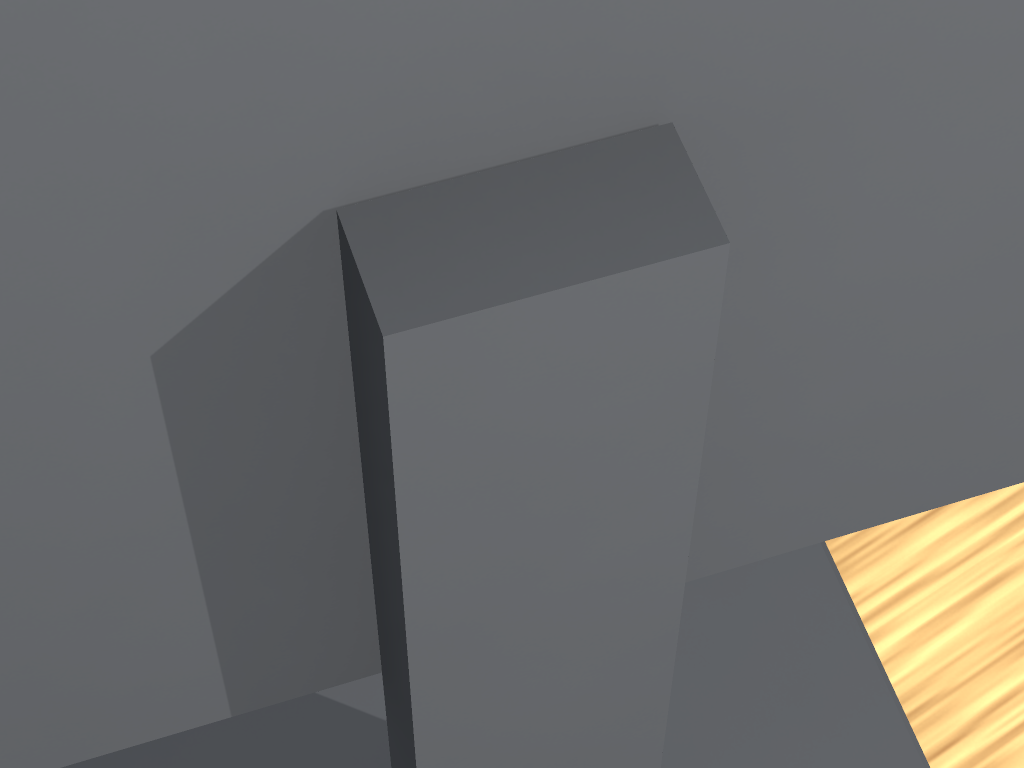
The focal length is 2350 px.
how far away is pixel [324, 7] from the camera in this shot
Measure in cm. Format: JSON -> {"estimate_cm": 32.5}
how far away is pixel [105, 709] from the camera in this shot
Measure in cm. Format: JSON -> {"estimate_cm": 46.9}
how far away is pixel [554, 443] from the camera in this shot
Measure in cm. Format: JSON -> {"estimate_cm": 38.8}
how far away is pixel [303, 111] from the camera in this shot
Measure in cm. Format: JSON -> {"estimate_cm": 34.1}
how far away is pixel [405, 690] from the camera in this shot
Measure in cm. Format: JSON -> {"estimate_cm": 45.4}
how far away is pixel [879, 666] from the camera in this shot
Measure in cm. Format: JSON -> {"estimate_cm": 61.7}
Give an estimate of the distance between pixel [105, 709] and pixel [554, 443]. Measure in cm. Format: JSON -> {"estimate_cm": 13.2}
What's the depth of pixel [430, 759] in this frame in cm? Format: JSON -> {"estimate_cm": 47.3}
